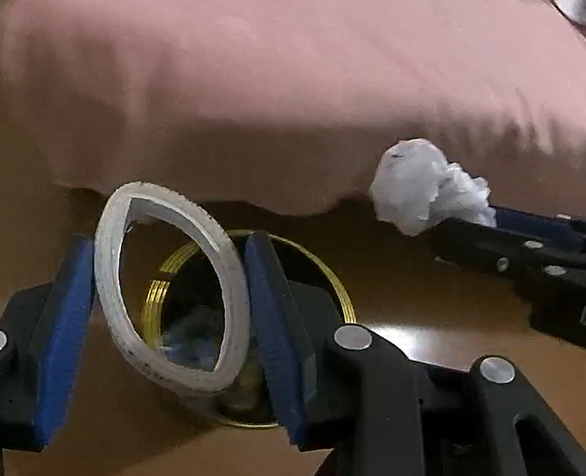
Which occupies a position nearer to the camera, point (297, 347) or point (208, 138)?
point (297, 347)

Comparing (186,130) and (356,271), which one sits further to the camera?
(356,271)

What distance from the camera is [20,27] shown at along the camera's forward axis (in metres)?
0.441

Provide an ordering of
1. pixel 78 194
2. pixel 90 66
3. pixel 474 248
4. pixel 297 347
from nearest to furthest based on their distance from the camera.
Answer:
pixel 297 347
pixel 474 248
pixel 90 66
pixel 78 194

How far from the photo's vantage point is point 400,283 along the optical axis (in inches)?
36.94

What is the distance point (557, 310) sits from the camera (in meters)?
0.131

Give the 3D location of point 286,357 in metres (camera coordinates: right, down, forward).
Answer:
(0.000, 0.021, 0.085)

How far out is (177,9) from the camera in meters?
0.497

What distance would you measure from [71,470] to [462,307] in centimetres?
76.0

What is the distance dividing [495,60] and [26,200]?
80.8cm

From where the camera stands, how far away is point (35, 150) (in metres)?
0.796

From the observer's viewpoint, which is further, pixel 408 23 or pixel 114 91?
pixel 408 23

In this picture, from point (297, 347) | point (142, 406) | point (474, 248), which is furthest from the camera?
point (142, 406)

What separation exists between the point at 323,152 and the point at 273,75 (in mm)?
110

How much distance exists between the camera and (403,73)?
1.845 ft

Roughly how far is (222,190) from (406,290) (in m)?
0.483

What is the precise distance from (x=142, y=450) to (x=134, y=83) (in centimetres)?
52.2

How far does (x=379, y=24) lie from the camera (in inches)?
24.57

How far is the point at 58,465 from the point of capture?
606 millimetres

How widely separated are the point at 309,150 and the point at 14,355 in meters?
0.501

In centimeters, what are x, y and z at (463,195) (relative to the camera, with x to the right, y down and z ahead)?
(7.2, -1.4, 19.7)

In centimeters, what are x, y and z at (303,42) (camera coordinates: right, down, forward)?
(1.9, -22.5, 54.3)

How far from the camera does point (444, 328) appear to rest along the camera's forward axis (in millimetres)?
931
